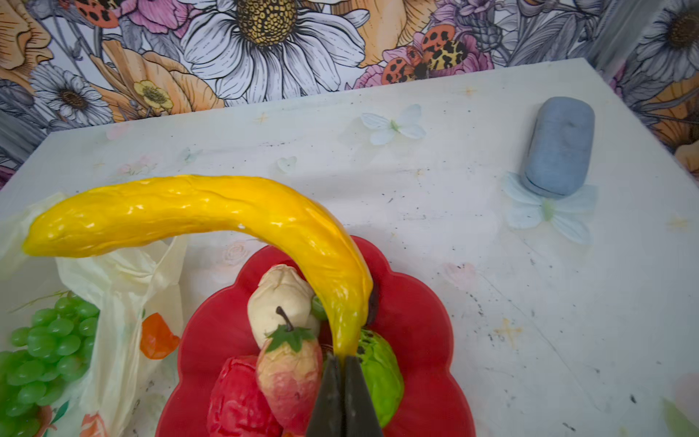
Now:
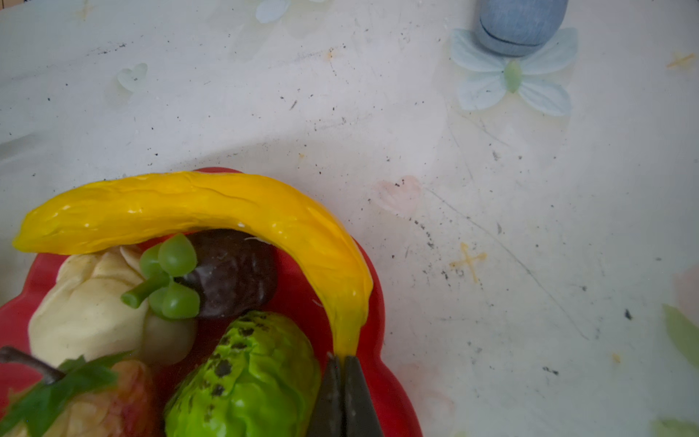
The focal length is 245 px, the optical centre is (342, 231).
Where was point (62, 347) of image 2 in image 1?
[270, 319]
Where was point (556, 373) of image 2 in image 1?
[573, 429]
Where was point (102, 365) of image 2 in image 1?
[304, 330]
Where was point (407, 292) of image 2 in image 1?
[461, 343]
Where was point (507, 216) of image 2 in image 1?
[539, 305]
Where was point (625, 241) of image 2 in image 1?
[631, 343]
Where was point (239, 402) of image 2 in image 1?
[371, 370]
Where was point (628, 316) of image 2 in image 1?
[633, 400]
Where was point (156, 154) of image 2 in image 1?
hidden
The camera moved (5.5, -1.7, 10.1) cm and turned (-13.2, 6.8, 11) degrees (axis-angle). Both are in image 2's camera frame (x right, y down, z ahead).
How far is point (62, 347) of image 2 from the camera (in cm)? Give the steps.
In image 1: (270, 319)
Lens distortion: small, but non-square pixels can throw off triangulation
Depth by eye ≈ 11.6 cm
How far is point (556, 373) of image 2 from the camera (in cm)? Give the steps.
In image 1: (573, 429)
Lens distortion: small, but non-square pixels can throw off triangulation
Depth by eye ≈ 14.9 cm
